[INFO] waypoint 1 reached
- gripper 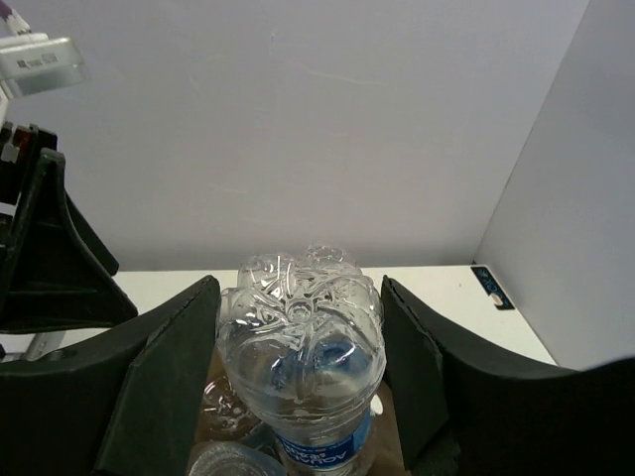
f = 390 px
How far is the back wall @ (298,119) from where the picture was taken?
0.557 m.
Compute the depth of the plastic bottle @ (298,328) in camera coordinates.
0.133 m.
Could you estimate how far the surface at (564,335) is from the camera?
0.557 m.
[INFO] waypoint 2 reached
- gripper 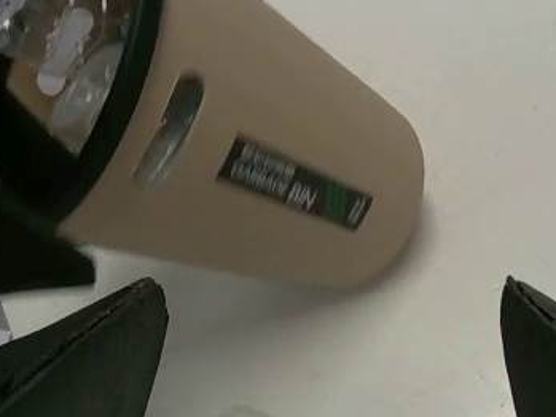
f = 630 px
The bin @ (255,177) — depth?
0.331 m.
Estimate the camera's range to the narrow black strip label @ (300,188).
0.358 m.
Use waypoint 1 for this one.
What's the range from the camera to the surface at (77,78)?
0.212 m.
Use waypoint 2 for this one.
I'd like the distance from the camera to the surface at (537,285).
0.435 m.
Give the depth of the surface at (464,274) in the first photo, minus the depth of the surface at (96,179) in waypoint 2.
0.431 m.
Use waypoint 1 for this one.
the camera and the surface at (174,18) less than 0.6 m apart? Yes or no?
Yes.
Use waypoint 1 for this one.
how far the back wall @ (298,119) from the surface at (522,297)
0.463 m.
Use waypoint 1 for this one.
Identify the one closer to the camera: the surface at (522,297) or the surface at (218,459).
The surface at (218,459).
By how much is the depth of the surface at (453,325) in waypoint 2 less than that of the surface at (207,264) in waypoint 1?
0.248 m.
